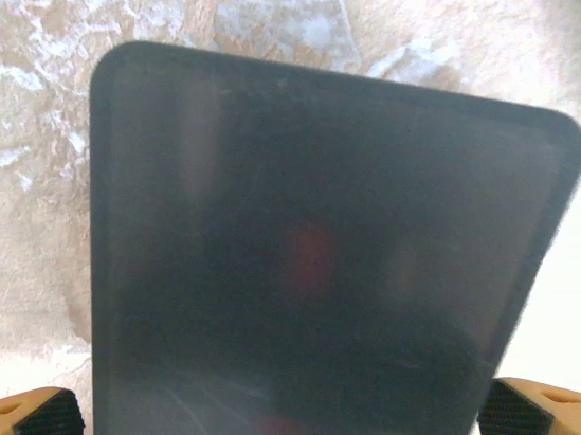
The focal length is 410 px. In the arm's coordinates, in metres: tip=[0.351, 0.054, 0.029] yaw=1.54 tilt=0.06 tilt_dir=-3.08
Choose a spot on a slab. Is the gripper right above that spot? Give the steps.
Slab: at (319, 295)
Where the gripper would land: (275, 399)
Gap right in the picture ≈ 0.007 m
Gap up in the picture ≈ 0.037 m
Picture right, in the arm's axes = (cos(yaw), sin(yaw)) = (cos(1.54), sin(1.54)) = (0.031, 1.000)
Picture up, in the arm's axes = (-sin(yaw), cos(yaw)) = (-1.000, 0.031)
Move = gap right × picture right + gap up × picture up = 0.007 × (0.031, 1.000) + 0.037 × (-1.000, 0.031) = (-0.037, 0.008) m
New position = tip + move = (0.351, 0.054) + (-0.037, 0.008) = (0.314, 0.062) m
Length of the move = √((-0.037)² + 0.008²) = 0.038 m
Lined up (within 0.02 m)? 0.038 ≥ 0.02, so no
